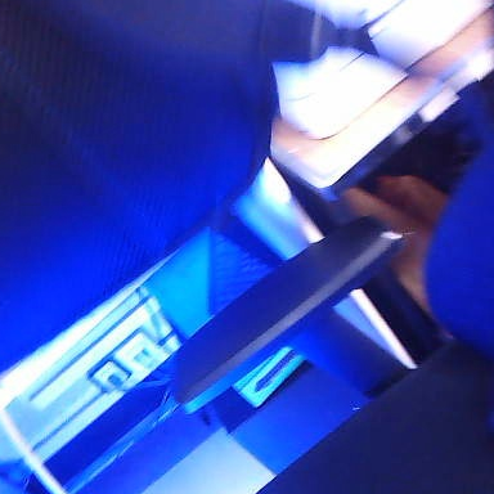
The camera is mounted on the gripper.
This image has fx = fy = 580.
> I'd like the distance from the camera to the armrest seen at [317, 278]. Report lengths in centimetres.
55.0 cm
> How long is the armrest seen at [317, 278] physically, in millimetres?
254 mm
